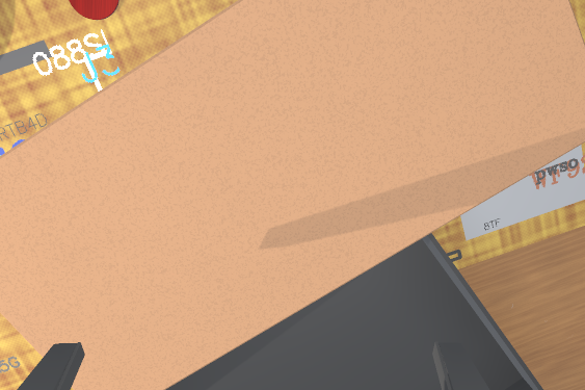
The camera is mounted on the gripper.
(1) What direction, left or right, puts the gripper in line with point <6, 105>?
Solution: Left.
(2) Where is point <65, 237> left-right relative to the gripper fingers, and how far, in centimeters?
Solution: Left by 6.6 centimeters.
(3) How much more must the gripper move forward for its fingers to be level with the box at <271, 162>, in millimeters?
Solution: ~48 millimeters.
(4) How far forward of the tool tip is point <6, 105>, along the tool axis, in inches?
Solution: ~5.1 inches.
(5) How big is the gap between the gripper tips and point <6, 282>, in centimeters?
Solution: ~9.2 centimeters.
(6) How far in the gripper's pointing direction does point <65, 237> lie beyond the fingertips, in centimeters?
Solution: ~3.4 centimeters.
